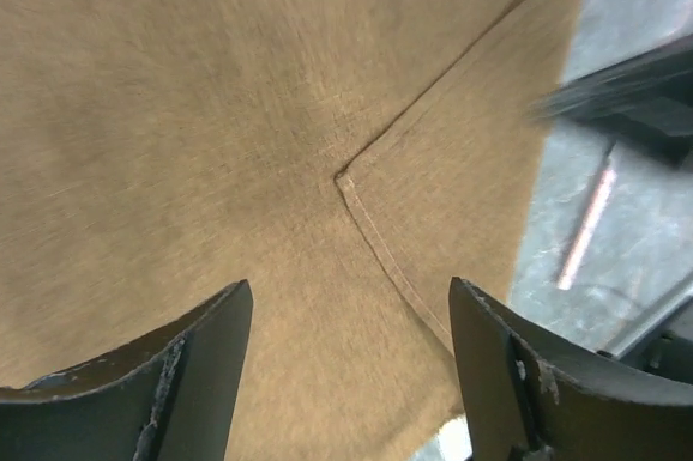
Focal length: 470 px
Operator: lateral delta fingertips to the brown cloth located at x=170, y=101
Robot: Left: 8.6cm
Operator: Please estimate how far the brown cloth lies ahead of the gripper tips along its pointing axis.
Robot: 11.1cm
